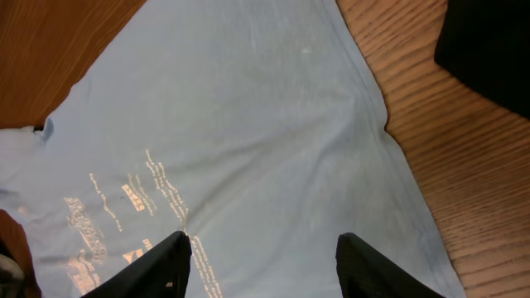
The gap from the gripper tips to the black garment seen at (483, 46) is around 19 cm.
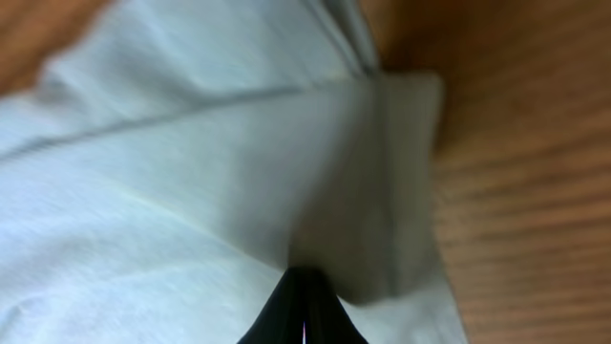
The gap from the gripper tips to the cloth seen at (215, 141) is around 5 cm.
